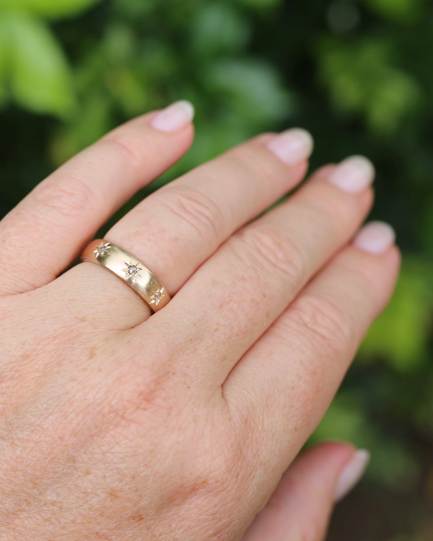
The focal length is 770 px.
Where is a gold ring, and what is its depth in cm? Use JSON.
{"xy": [128, 272], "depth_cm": 15.7}
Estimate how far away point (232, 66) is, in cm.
19.9
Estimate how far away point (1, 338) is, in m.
0.151
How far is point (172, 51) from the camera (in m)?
0.202
